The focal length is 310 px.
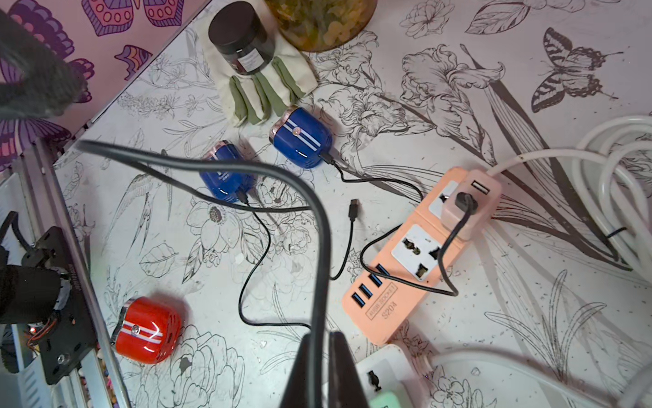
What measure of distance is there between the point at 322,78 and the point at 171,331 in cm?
33.0

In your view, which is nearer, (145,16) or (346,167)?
(346,167)

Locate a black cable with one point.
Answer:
(323, 240)

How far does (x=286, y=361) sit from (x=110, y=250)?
0.969ft

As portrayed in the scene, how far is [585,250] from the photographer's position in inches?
10.23

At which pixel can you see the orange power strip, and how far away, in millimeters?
(408,257), 272 millimeters

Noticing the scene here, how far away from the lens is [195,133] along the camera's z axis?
442 mm

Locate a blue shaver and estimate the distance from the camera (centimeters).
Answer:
(300, 138), 34.1 centimeters

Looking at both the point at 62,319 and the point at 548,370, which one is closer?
the point at 548,370

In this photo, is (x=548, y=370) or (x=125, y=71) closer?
(x=548, y=370)

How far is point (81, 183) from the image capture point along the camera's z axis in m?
0.492

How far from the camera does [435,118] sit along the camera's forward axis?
13.04 inches

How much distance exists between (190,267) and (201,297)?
3.9 cm

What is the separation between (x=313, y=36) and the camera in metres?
0.389

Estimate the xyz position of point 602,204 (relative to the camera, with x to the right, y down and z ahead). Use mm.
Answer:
(223, -1, 254)

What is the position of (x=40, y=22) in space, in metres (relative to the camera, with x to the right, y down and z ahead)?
(-0.458, -0.272, 0.466)

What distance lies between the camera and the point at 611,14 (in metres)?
0.302

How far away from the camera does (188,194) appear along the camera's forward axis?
16.26 inches

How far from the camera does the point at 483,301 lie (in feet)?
0.896

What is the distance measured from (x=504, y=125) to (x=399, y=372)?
0.771ft
